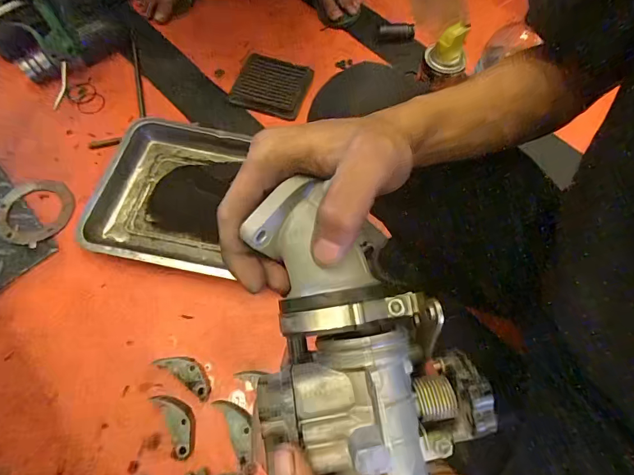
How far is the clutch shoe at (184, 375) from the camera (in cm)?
53.9
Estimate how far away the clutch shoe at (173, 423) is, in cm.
51.0
